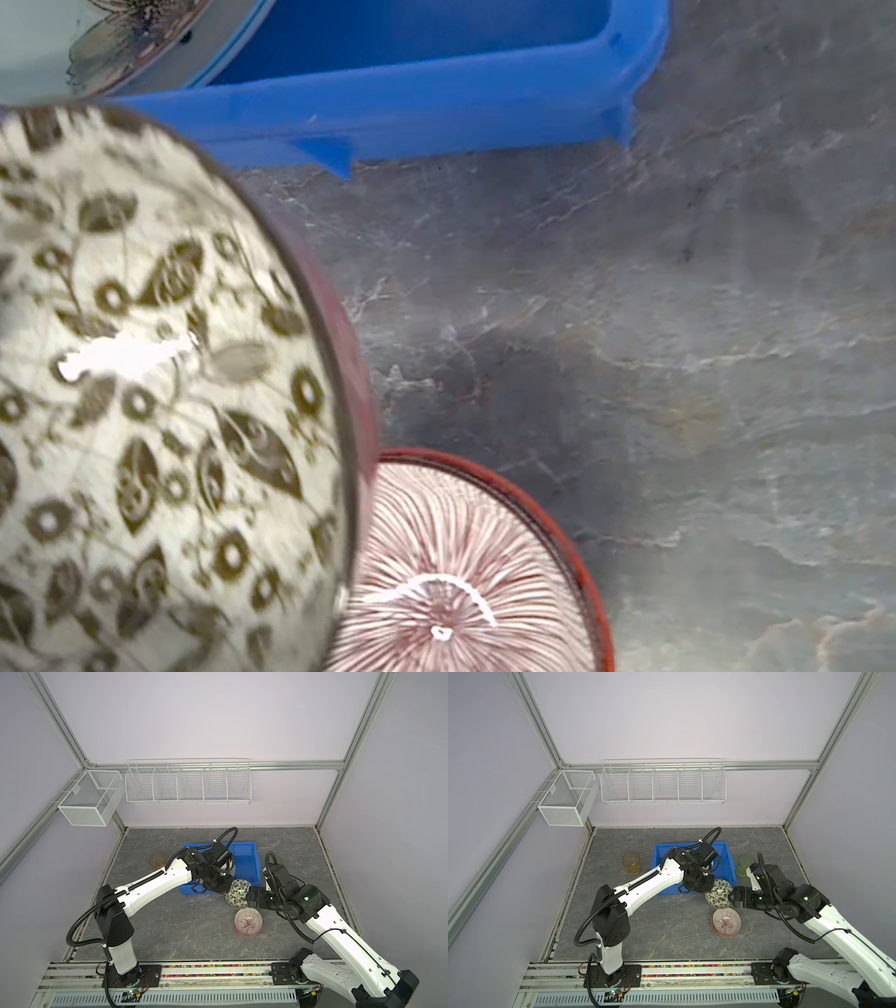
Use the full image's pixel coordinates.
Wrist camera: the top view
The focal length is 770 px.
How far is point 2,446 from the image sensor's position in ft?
0.55

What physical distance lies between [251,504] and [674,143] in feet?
0.61

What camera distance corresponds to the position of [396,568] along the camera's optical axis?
252 millimetres

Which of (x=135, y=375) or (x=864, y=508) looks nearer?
(x=135, y=375)

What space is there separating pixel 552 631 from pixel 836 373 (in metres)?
0.12

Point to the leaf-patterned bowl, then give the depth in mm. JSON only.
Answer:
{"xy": [104, 473], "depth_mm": 177}

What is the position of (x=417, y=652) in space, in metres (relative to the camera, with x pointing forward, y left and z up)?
(0.251, 0.011, -0.098)

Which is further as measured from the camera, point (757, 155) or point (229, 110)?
point (757, 155)

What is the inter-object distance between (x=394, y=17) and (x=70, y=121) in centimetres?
18.5

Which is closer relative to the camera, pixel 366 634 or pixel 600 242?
pixel 366 634

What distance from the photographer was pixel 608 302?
27.8 centimetres

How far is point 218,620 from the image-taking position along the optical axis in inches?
6.39

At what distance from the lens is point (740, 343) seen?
0.880 feet

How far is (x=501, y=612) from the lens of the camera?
237mm

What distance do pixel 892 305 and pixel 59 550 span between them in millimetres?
249

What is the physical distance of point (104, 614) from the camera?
165mm

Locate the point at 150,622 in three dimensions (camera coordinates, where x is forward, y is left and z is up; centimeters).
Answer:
(16.5, 6.8, -6.1)

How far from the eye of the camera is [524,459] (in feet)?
0.93
